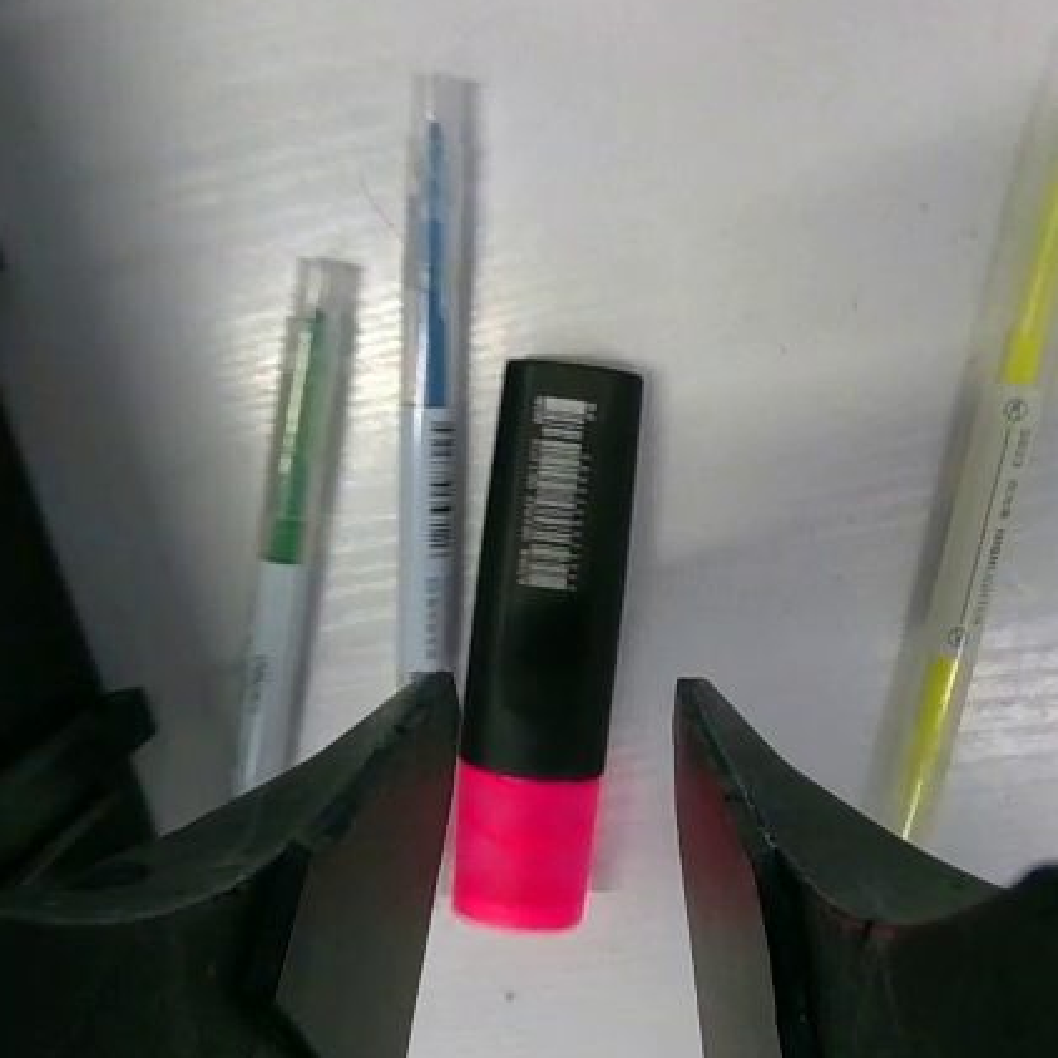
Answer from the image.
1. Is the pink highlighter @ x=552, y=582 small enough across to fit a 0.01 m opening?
no
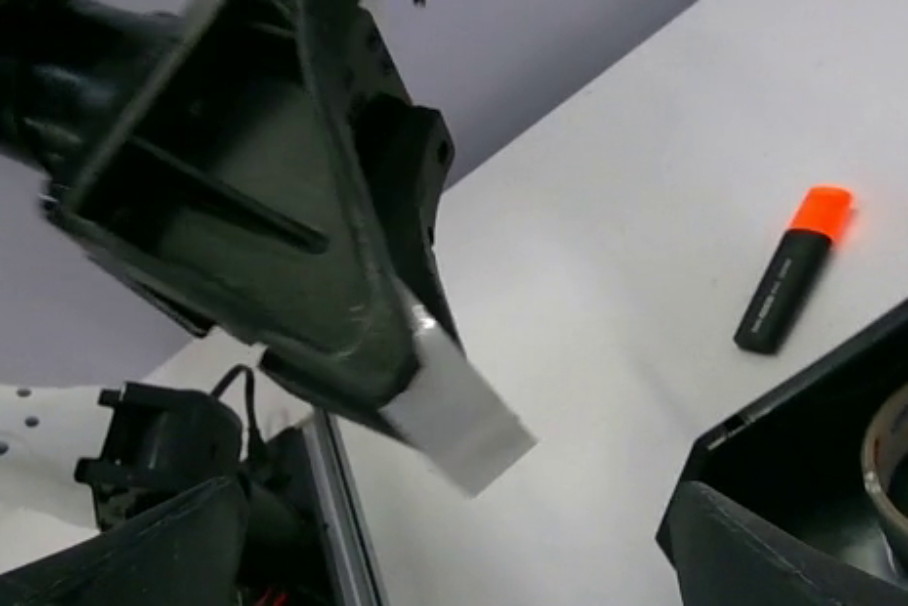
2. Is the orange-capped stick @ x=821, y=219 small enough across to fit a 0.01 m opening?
no
